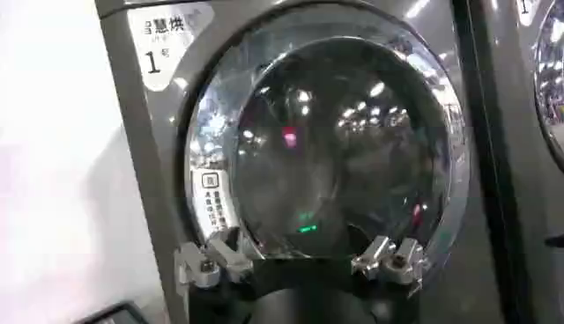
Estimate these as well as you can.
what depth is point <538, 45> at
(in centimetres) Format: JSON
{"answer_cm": 67.1}
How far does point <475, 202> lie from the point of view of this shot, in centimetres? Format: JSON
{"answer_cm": 69.4}
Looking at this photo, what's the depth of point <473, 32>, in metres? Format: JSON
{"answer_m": 0.649}
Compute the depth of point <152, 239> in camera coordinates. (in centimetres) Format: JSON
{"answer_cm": 46.3}
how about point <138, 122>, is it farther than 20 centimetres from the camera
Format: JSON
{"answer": true}
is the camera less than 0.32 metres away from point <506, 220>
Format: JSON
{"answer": false}
